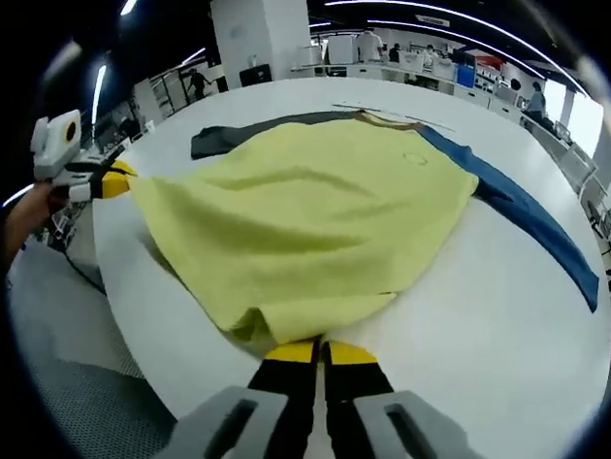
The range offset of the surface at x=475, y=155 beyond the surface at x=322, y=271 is 3.8 inches.
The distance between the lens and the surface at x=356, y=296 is 4.8 inches.
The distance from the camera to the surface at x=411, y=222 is 6.1 inches.
